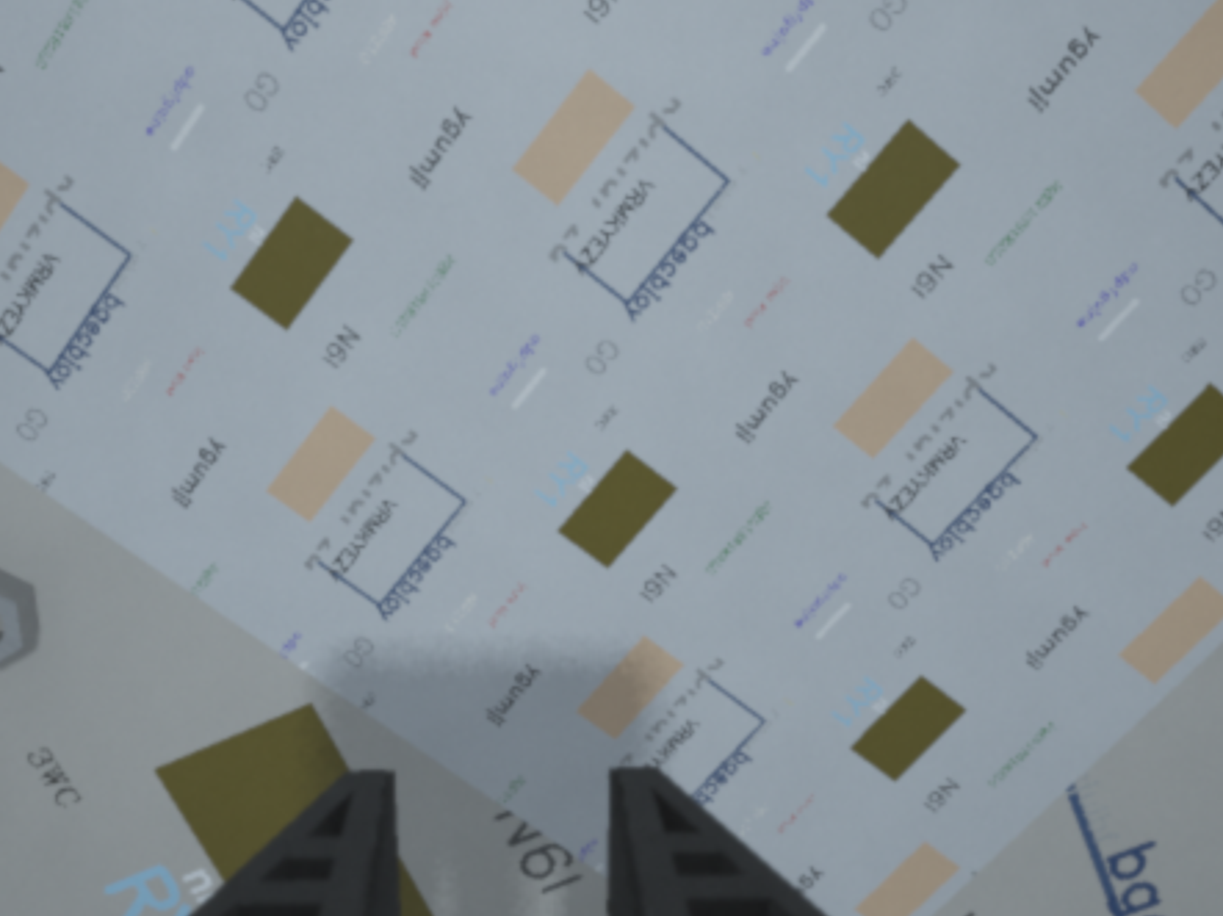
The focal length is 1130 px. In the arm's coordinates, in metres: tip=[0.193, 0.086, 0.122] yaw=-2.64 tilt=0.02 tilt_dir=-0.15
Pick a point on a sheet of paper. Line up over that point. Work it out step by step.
Sheet of paper: at (579, 242)
Where the gripper would land: (507, 512)
Gap right in the image ≈ 0.013 m
Gap up in the image ≈ 0.051 m
Image right, in the arm's axes = (cos(yaw), sin(yaw)) = (cos(-2.64), sin(-2.64)) = (-0.877, -0.481)
Image up, in the arm's axes = (-sin(yaw), cos(yaw)) = (0.481, -0.877)
Move = gap right × image right + gap up × image up = 0.013 × (-0.877, -0.481) + 0.051 × (0.481, -0.877) = (0.013, -0.051) m
New position = tip + move = (0.193, 0.086) + (0.013, -0.051) = (0.206, 0.035) m
Distance to move = √(0.013² + (-0.051)²) = 0.053 m
Lined up already (within 0.02 m)? 0.053 ≥ 0.02, so no
